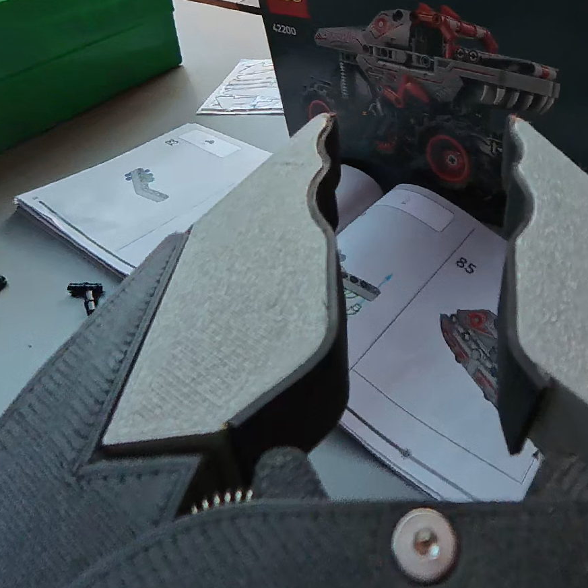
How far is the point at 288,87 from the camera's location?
0.320 m

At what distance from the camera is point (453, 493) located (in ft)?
0.655

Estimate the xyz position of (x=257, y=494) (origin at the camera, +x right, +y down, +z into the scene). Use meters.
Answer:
(-0.003, 0.020, 0.066)

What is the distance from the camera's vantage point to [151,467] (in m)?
0.071

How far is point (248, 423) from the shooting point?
7.2cm

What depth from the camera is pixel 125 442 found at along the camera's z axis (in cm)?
7.3

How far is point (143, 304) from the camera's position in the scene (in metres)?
0.089

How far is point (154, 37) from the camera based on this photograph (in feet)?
1.614

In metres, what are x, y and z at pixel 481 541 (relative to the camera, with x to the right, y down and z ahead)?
(0.018, 0.022, 0.054)

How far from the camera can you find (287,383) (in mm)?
74

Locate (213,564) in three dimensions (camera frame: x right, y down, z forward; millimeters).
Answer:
(-6, 23, 58)

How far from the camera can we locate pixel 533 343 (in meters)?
0.071
